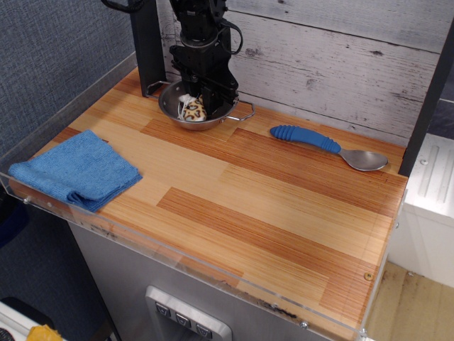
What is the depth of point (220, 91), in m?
0.488
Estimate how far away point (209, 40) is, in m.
0.442
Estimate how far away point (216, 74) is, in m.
0.478
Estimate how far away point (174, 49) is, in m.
0.505
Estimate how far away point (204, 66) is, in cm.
46.7
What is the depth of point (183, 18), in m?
0.428
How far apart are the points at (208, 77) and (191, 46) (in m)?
0.045
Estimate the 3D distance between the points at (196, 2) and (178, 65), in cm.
10.4
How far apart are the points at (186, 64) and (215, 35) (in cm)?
5.8
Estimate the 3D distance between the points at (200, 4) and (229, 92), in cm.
10.3
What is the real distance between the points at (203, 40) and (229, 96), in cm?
7.0
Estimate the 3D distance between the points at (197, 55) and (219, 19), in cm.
4.5
